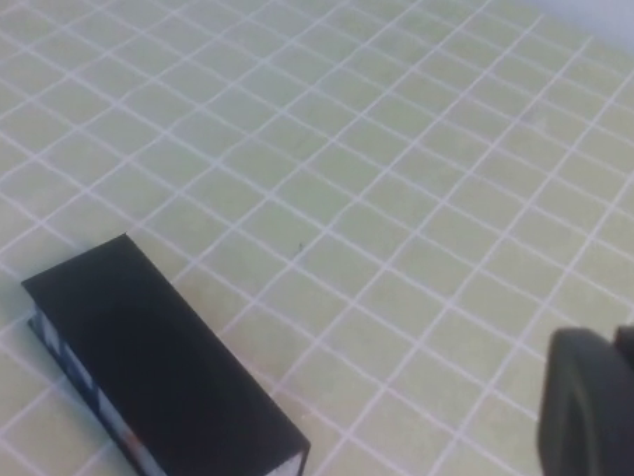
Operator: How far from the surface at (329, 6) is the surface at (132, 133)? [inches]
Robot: About 10.2 in, straight-line.
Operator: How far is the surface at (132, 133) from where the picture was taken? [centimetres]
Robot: Roughly 64.2 cm.
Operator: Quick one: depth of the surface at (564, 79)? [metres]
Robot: 0.759 m.
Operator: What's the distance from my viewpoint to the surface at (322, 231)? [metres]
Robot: 0.593 m.
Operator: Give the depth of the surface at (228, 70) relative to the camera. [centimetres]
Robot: I'd say 71.4 cm.
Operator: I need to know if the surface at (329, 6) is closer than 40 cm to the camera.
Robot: No
